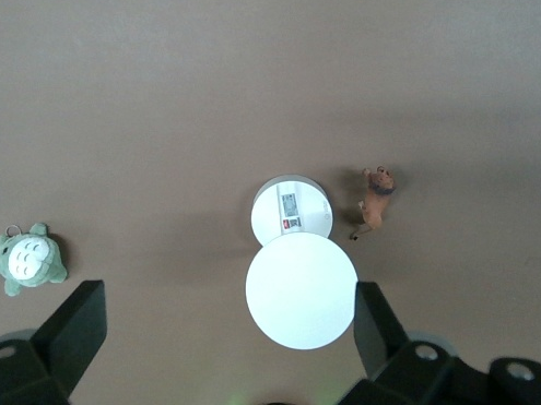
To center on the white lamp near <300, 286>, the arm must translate right.
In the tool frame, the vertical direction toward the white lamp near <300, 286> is down.
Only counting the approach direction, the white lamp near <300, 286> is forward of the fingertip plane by 27.0 cm.
